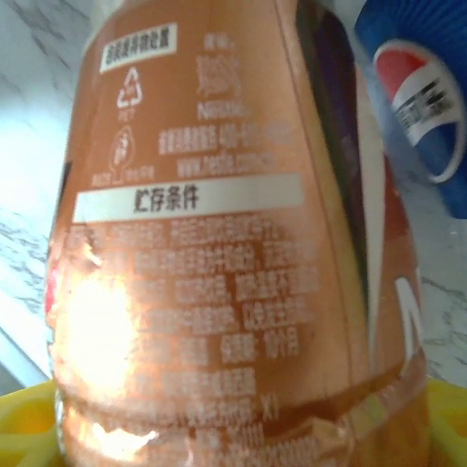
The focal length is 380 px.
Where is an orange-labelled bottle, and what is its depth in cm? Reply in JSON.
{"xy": [238, 243], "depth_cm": 5.6}
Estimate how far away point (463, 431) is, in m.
0.068
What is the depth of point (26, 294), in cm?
11.5
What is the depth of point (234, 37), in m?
0.064
